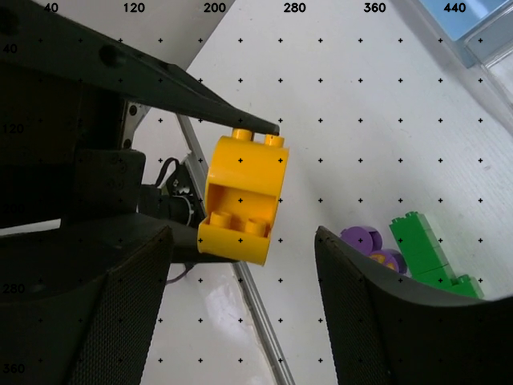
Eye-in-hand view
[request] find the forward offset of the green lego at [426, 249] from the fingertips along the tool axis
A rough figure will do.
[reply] ~8 centimeters
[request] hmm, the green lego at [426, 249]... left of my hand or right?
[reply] right
